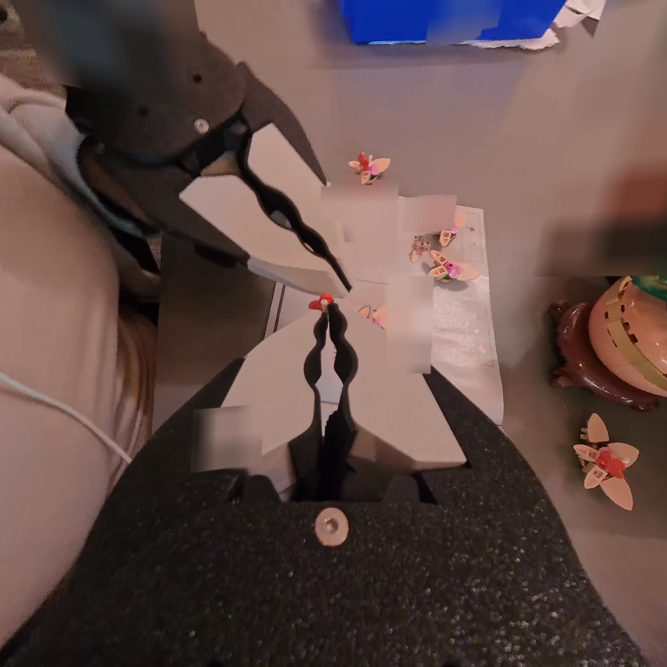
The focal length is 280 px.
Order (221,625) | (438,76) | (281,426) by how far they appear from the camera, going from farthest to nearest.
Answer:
(438,76), (281,426), (221,625)

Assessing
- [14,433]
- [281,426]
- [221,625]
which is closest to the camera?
[221,625]

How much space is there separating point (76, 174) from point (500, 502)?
248 mm

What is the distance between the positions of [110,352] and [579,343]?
0.31m

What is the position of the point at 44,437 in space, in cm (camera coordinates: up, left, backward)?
(-4.3, 12.1, -11.7)

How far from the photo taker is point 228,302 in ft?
0.71

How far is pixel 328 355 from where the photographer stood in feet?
0.68

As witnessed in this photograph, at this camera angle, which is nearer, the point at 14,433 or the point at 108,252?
the point at 14,433

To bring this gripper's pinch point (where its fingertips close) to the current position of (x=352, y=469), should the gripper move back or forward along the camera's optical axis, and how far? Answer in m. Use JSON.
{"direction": "forward", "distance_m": 0.037}

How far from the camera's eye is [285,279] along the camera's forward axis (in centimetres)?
14.4

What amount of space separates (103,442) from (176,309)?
0.10m

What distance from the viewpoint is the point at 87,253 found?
16.1 centimetres

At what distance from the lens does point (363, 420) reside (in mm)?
73

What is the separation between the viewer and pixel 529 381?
21.1 centimetres

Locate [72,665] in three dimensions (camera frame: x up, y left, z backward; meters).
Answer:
(-0.043, 0.034, -0.036)

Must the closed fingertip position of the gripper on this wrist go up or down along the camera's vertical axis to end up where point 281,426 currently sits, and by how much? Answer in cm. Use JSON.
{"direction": "down", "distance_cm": 3.4}

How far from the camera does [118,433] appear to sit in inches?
6.66

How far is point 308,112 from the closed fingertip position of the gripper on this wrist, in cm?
27.6

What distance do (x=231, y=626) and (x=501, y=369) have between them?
22.6cm

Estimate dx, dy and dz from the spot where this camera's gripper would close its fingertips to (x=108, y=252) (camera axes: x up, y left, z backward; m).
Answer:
(0.042, 0.145, -0.039)

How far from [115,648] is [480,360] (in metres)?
0.23

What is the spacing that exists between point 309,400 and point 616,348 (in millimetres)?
195

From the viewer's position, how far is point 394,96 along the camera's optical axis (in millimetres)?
320

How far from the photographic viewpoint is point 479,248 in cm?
25.2

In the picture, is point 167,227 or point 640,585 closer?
point 167,227

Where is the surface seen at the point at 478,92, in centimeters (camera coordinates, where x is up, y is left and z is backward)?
(28.7, -17.3, -33.3)

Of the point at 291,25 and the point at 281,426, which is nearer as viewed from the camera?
the point at 281,426
